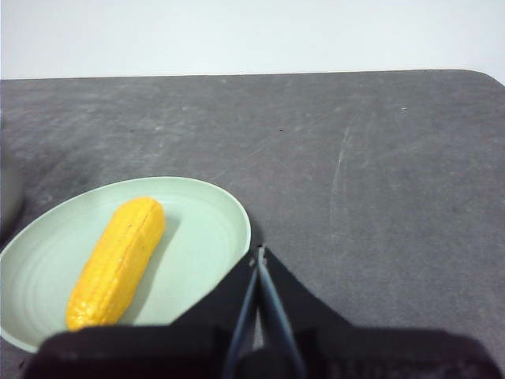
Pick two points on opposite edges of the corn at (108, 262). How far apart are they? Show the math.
True size ≈ 3.8 cm
Edges: (91, 254), (139, 278)
Size in pixels = √((139 − 91)² + (278 − 254)²) = 54 px
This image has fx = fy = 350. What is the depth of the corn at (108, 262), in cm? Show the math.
Distance from the camera = focal length × true size ÷ size in pixels = 350 × 3.8 ÷ 54 = 24.6 cm
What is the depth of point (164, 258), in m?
0.301
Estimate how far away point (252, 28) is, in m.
0.712
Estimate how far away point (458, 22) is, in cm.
65.6
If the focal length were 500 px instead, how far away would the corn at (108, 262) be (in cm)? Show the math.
Distance from the camera = focal length × true size ÷ size in pixels = 500 × 3.8 ÷ 54 = 35.2 cm
